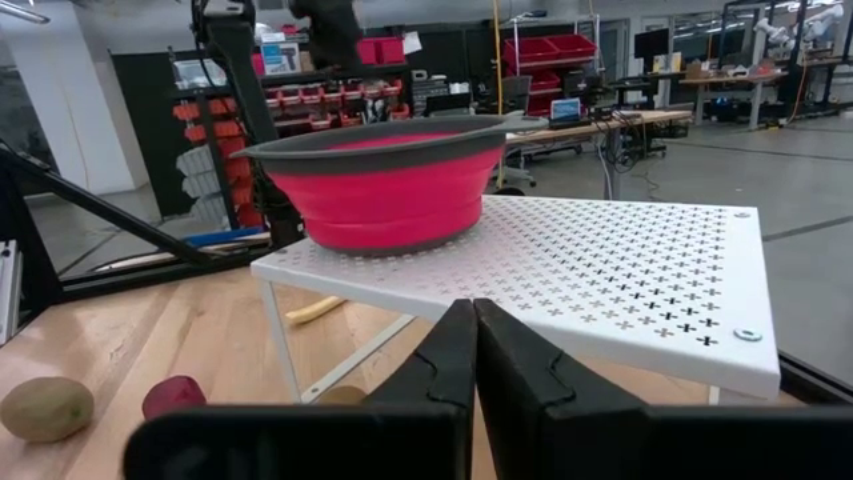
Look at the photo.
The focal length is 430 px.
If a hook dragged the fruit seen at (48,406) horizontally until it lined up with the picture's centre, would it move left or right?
Right.
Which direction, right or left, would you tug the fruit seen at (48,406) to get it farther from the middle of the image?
Left.
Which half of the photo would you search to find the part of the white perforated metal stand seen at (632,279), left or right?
Right.
